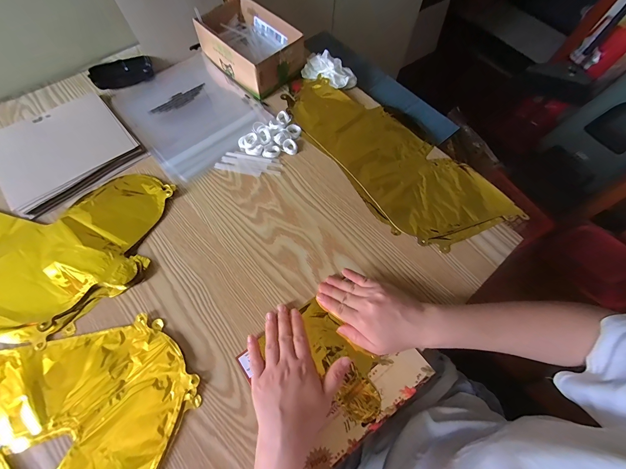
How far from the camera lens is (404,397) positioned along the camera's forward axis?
34.0 centimetres

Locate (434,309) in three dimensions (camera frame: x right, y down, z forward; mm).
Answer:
(150, 92, 342)

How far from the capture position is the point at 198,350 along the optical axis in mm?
361

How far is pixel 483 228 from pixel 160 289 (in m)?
0.503

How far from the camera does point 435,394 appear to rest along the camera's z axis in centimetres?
45.5

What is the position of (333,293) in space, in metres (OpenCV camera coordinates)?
(0.029, 0.082, 0.383)

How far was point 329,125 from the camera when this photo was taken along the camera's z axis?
521 millimetres

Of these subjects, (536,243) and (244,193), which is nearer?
(244,193)

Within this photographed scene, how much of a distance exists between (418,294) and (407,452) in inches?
7.90

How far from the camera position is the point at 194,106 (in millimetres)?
536

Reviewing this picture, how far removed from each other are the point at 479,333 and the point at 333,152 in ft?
1.159

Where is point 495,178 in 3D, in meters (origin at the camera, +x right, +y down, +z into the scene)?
(0.564, -0.173, 0.861)

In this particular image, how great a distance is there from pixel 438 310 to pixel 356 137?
32.6 centimetres

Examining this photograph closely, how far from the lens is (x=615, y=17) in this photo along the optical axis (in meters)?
1.358

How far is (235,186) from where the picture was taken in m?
0.467

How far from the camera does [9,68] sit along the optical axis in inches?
20.45

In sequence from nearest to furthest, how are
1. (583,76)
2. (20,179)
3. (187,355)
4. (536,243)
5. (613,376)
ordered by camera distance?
(613,376)
(187,355)
(20,179)
(536,243)
(583,76)

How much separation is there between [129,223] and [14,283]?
0.536 feet

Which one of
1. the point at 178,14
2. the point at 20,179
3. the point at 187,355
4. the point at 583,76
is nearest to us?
the point at 187,355

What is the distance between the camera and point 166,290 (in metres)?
0.393

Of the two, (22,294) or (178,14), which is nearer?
(22,294)

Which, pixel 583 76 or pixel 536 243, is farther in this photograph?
pixel 583 76

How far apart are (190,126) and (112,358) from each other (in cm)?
39.5
